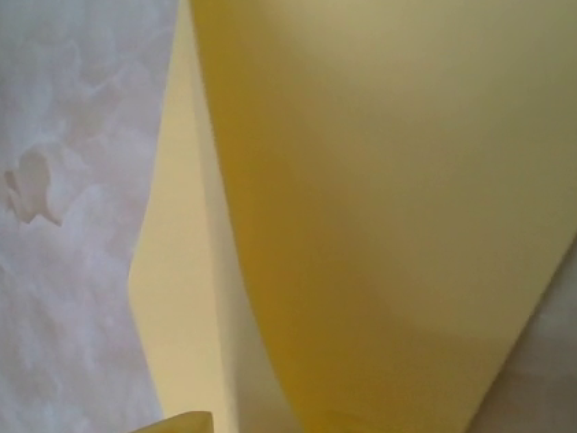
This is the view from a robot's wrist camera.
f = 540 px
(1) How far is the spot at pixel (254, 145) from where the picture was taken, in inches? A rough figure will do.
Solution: ~4 inches
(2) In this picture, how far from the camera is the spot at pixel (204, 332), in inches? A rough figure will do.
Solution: ~5 inches
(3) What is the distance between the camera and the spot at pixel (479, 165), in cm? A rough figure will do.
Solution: ~8 centimetres
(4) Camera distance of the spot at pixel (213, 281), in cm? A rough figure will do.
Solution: ~13 centimetres
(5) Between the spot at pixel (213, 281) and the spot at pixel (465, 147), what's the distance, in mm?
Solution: ~71 millimetres
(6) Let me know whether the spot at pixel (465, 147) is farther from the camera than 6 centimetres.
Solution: yes
